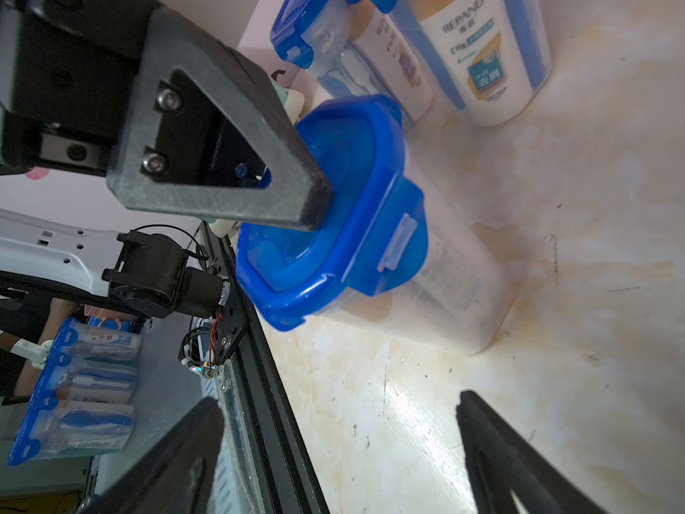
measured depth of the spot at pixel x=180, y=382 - 469 millimetres
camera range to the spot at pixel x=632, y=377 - 140 millimetres
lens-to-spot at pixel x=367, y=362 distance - 243 millimetres
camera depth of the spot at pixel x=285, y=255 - 105 millimetres
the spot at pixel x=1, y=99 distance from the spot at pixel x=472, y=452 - 180 millimetres
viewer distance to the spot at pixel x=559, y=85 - 210 millimetres
